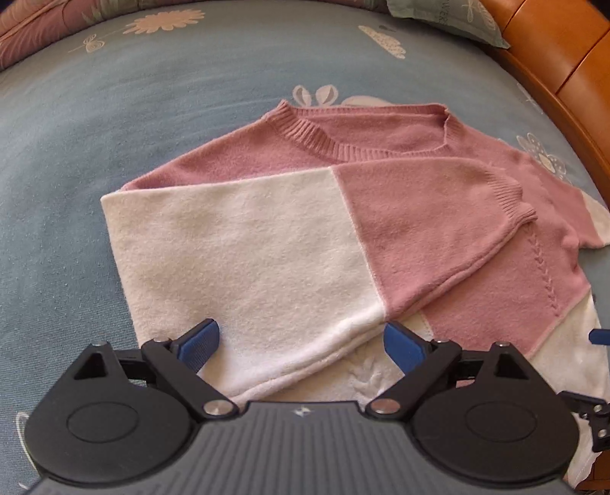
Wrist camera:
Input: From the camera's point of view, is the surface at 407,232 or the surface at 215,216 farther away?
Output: the surface at 407,232
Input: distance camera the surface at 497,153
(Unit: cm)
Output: 28.6 centimeters
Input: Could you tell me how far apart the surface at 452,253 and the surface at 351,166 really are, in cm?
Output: 10.5 centimeters
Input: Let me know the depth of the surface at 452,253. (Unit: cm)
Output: 20.0 centimeters
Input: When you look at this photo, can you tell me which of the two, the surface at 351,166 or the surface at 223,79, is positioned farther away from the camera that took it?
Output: the surface at 223,79
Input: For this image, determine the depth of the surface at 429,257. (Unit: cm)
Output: 19.5 centimeters
